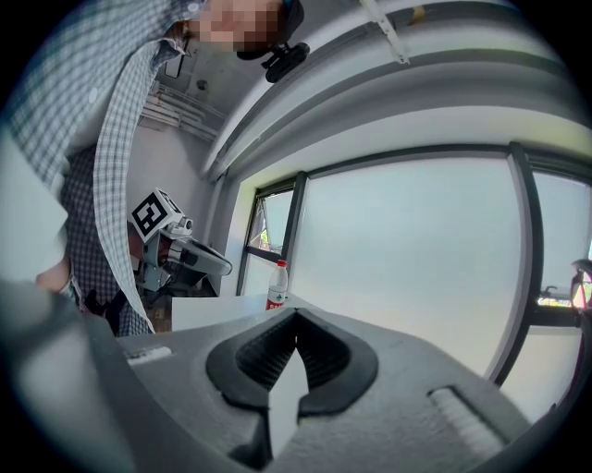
**Question:** Which object lies further away from the lens, the surface at (180, 179) or the surface at (236, 301)?
[1] the surface at (180, 179)
[2] the surface at (236, 301)
**Answer:** [1] the surface at (180, 179)

**Question:** How much distance separates the camera from the surface at (299, 157)?
[1] 0.24m
[2] 1.09m
[3] 0.51m
**Answer:** [2] 1.09m

**Question:** is the camera less than 1m away from the surface at (231, 284)
[1] No
[2] Yes
**Answer:** [1] No

**Question:** What's the distance from my viewpoint to the surface at (277, 204)?
[1] 1.65m
[2] 5.91m
[3] 0.87m
[4] 3.13m
**Answer:** [1] 1.65m

**Question:** Find the depth of the surface at (178, 234).
[1] 0.09m
[2] 0.20m
[3] 0.42m
**Answer:** [2] 0.20m

**Question:** How far are the surface at (180, 179) and the surface at (178, 234) from each other?
[1] 20.51m
[2] 5.37m
[3] 10.49m
[4] 2.75m
**Answer:** [4] 2.75m

**Question:** Distance from the surface at (231, 284) to the surface at (277, 204)?
[1] 3.26m
[2] 2.05m
[3] 1.28m
[4] 5.20m
**Answer:** [3] 1.28m

